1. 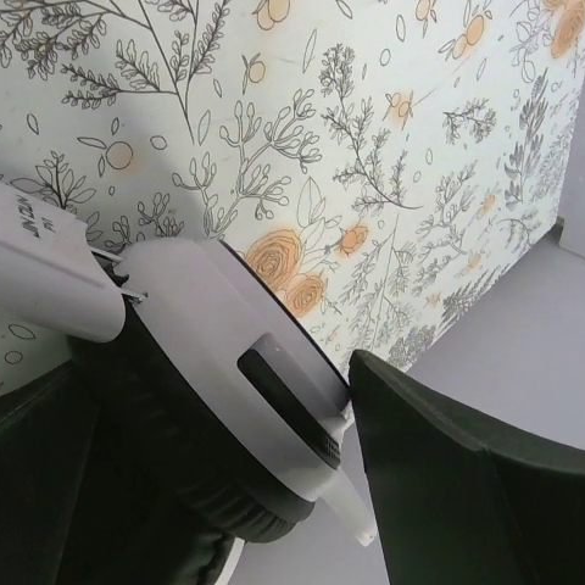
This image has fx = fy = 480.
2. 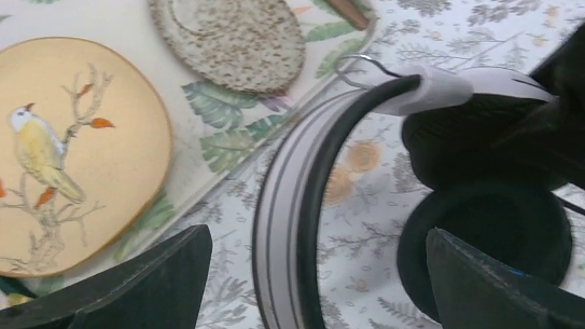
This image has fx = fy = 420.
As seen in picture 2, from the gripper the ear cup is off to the right.
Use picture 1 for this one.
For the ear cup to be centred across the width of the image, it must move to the right.
